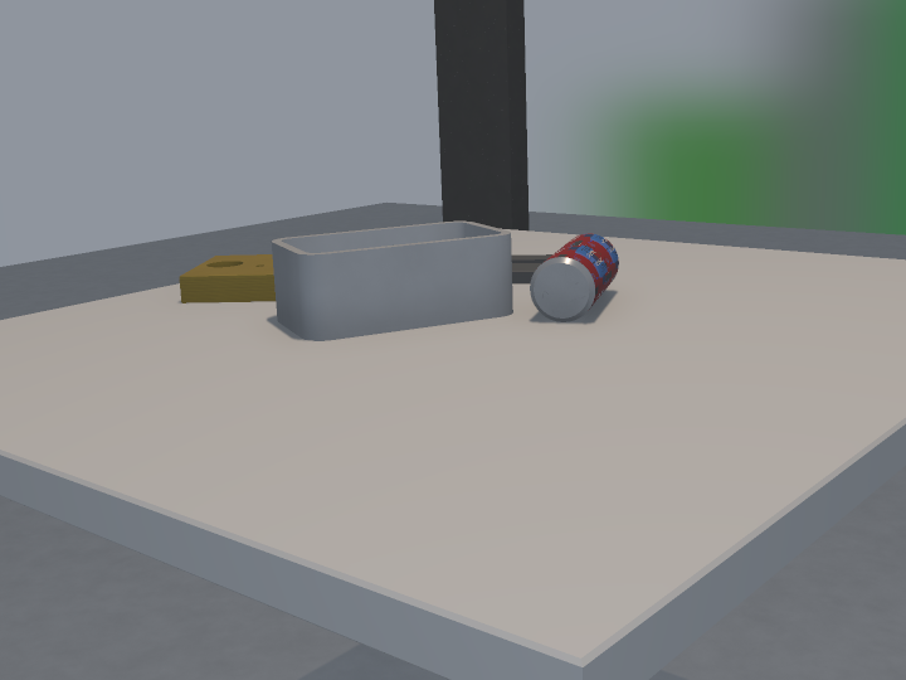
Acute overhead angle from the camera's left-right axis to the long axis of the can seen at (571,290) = 73°
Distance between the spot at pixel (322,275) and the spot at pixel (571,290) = 19.7 cm
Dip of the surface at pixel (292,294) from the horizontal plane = 90°
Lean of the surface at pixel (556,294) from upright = 0°
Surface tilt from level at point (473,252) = 90°
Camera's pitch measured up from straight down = 76°
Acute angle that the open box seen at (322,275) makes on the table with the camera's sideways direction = 24°
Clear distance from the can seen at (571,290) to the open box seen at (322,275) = 2.1 cm
